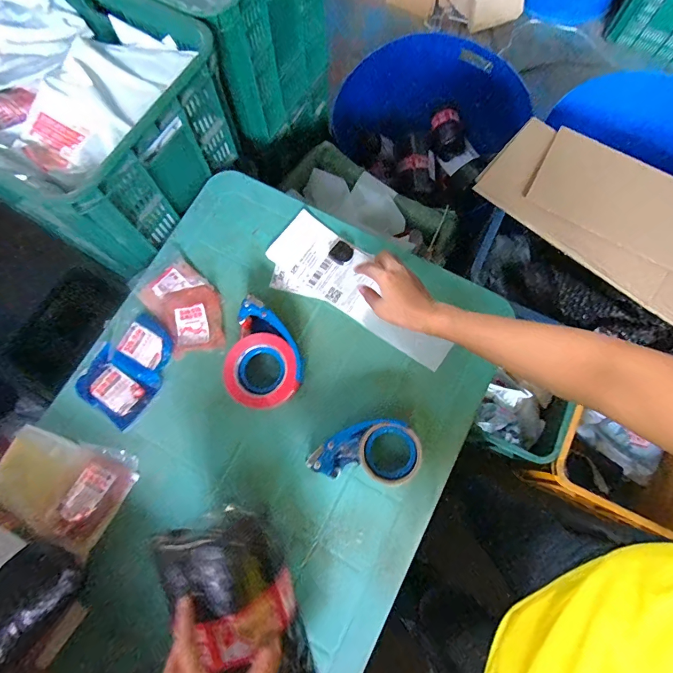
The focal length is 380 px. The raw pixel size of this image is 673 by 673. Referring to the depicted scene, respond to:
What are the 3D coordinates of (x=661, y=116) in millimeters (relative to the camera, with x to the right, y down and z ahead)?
(915, -619, 1079)

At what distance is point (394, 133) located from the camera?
4.226 ft

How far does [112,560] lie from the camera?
1.839ft

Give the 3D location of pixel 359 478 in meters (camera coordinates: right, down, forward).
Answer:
(0.033, 0.209, 0.561)

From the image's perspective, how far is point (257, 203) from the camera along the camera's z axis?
68.2 centimetres

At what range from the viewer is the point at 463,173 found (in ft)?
4.24

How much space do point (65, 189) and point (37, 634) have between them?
592mm

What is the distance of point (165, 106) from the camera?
546 millimetres

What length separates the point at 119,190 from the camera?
550mm

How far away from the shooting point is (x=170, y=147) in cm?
60.0

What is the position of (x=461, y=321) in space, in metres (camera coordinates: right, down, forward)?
(0.153, -0.018, 0.466)

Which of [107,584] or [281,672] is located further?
[107,584]

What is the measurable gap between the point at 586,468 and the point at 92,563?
1.13 m

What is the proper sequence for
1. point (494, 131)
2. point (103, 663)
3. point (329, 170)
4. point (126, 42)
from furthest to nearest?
point (494, 131)
point (329, 170)
point (126, 42)
point (103, 663)

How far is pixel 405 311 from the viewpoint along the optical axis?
19.86 inches

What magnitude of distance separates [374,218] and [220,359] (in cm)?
50.7

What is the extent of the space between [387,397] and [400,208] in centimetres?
50.2

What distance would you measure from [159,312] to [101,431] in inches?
7.91

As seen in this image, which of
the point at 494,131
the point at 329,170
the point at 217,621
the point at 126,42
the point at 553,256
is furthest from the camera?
the point at 494,131

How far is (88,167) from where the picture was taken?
556mm

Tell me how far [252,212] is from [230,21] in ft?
0.93

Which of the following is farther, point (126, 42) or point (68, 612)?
point (126, 42)

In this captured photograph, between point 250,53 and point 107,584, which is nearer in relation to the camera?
point 107,584
